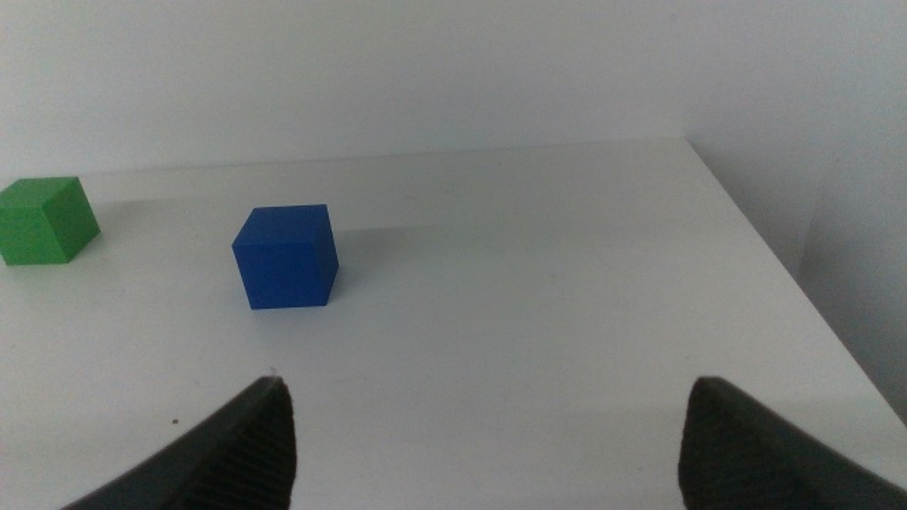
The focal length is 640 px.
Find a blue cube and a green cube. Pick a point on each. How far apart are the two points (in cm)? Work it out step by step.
Blue cube: pixel (285, 255), depth ≈ 40.4 cm
Green cube: pixel (46, 221), depth ≈ 48.0 cm
Offset in the image plane ≈ 19.8 cm
Depth offset = 48.0 - 40.4 = 7.6 cm
Straight-line distance = √(offset in the image plane² + depth offset²) = √(19.8² + 7.6²) = 21.2 cm
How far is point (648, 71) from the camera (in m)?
0.59
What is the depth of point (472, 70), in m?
0.59
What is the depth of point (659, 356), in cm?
36.2
